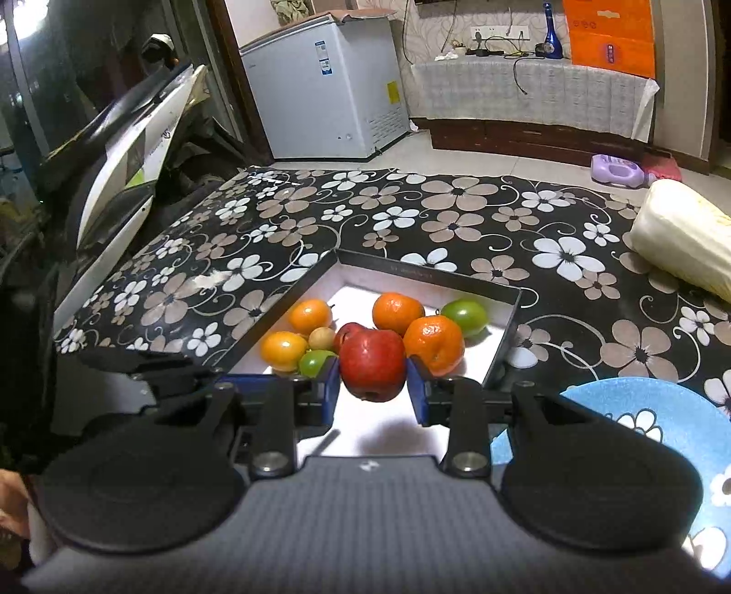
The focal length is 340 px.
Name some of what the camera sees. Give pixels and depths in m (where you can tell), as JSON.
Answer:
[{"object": "black-rimmed white box", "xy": [510, 334], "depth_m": 0.211}, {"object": "napa cabbage", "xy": [685, 242]}, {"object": "blue floral plate", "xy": [640, 425]}, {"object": "freezer", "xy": [329, 87], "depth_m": 1.608}]

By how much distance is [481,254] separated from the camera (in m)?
0.329

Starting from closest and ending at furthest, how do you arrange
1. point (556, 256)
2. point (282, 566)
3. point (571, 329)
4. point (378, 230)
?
1. point (282, 566)
2. point (571, 329)
3. point (556, 256)
4. point (378, 230)

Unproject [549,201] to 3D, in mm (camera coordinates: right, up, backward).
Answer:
(223, 100, -376)

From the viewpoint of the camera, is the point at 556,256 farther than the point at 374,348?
Yes

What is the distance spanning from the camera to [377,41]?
1616 mm

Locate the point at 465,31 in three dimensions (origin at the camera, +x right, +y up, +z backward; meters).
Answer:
(0.556, 1.468, -1.544)

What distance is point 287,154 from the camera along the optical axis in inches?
83.67

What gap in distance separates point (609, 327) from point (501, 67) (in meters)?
1.518

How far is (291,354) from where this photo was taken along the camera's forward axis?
0.246 meters

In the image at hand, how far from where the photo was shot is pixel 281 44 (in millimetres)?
1540

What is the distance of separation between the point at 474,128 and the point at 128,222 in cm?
161.2

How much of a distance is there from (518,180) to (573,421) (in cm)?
43.3

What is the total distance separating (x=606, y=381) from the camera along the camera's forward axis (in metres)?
0.160

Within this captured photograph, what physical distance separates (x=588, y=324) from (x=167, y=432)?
281 millimetres

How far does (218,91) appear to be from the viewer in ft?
6.262

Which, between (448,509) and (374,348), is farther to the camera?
(374,348)

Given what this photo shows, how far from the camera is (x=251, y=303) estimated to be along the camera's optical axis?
34.7 cm
